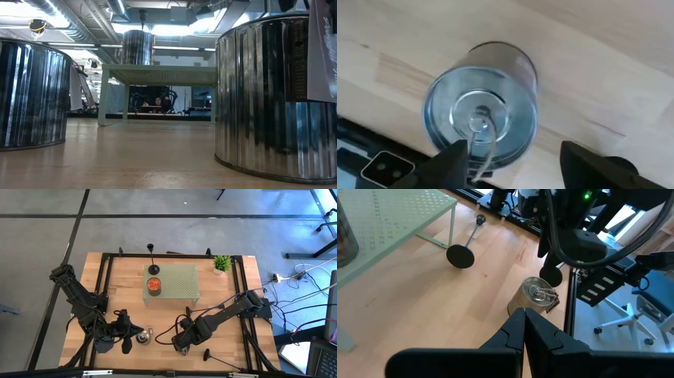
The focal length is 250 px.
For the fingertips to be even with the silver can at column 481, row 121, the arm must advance 2.2 inches.
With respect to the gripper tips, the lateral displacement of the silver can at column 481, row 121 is 0.7 inches left.
